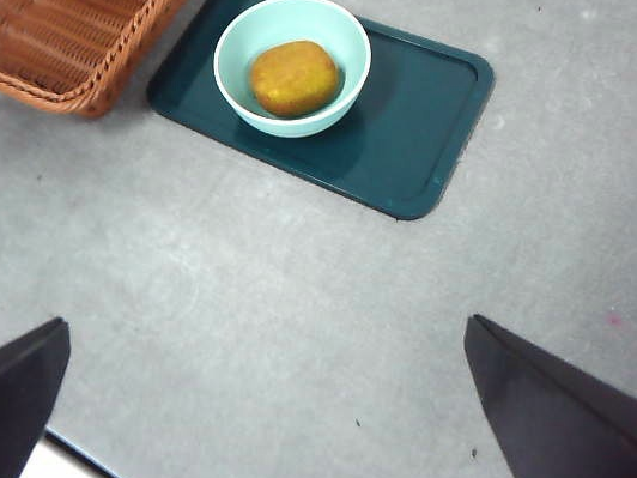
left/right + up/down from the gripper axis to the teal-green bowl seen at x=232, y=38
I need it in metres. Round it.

left: 0.03m, then up: 0.04m

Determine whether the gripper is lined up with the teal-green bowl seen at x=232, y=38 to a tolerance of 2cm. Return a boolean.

false

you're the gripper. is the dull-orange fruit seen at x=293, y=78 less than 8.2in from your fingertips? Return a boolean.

false

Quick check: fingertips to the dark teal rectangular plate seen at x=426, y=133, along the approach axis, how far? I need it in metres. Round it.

~0.33m

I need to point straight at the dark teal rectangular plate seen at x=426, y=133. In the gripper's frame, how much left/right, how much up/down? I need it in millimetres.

right: 129mm, then down: 33mm

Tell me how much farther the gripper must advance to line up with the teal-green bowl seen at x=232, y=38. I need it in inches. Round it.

~14in

